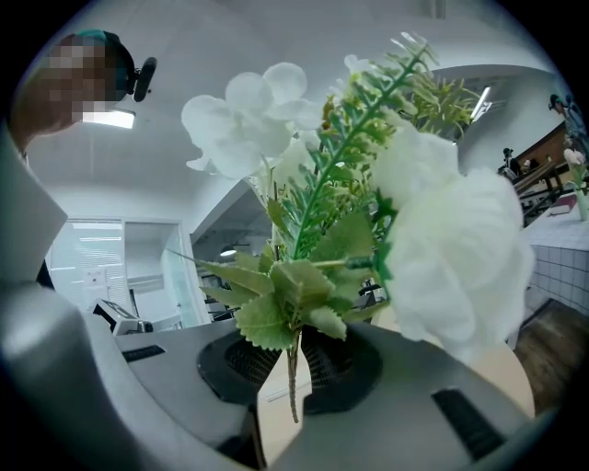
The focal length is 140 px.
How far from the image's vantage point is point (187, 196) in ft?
6.82

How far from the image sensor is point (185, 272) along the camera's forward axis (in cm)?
174.1

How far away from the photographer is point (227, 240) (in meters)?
4.29

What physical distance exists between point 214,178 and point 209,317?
208.0cm

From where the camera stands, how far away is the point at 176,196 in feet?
6.31

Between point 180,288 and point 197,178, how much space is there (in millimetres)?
1926

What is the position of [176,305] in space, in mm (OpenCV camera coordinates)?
(-2453, 1427, 2190)

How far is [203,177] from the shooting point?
189.2cm

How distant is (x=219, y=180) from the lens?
163.9 centimetres

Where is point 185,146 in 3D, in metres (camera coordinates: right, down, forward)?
(-1.616, -1.346, 1.526)

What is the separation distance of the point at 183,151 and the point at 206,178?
1.931 ft

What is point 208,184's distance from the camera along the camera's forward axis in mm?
1799

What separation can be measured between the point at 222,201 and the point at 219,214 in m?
0.31

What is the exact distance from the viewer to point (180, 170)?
6.083ft
